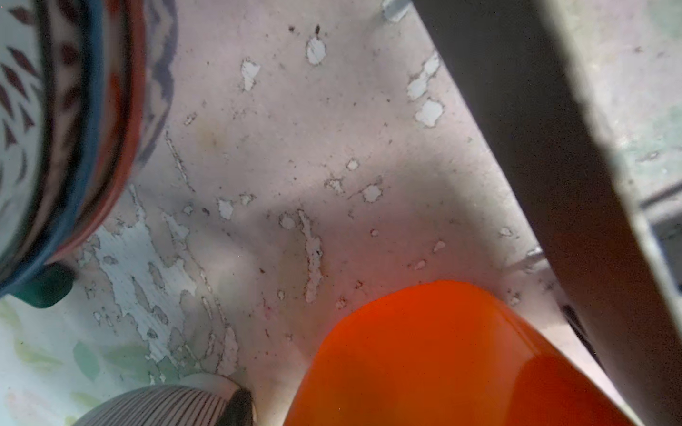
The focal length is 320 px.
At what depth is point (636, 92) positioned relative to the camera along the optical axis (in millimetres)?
103

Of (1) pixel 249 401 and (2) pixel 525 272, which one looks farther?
(2) pixel 525 272

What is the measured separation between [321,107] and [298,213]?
3.8 cm

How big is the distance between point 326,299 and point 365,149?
0.06 m

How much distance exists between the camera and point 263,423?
0.560 ft

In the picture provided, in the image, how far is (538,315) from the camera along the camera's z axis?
0.439ft

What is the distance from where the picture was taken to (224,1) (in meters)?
0.10

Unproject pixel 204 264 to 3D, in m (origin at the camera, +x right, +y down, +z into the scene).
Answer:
(-0.061, 0.021, 0.136)

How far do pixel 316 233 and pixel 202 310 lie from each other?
0.07 meters

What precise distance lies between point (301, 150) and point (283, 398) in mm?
122

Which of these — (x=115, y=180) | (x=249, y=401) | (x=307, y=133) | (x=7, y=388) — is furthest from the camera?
(x=7, y=388)

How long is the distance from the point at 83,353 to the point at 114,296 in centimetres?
5.1

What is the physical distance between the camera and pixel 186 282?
14.0 centimetres

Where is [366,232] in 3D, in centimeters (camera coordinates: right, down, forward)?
(0.9, 0.7, 12.5)

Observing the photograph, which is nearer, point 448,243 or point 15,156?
point 15,156

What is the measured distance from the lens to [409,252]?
127mm

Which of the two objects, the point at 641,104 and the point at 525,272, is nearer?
the point at 641,104

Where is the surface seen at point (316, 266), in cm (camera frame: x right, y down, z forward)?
(-1.1, 2.1, 13.2)

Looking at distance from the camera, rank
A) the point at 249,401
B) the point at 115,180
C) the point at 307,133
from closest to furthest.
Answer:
the point at 115,180, the point at 249,401, the point at 307,133

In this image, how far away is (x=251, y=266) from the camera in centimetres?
13.4

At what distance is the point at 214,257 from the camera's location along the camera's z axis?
0.13 m

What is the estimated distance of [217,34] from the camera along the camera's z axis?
0.334 feet

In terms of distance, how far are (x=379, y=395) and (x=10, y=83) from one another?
12.1 centimetres
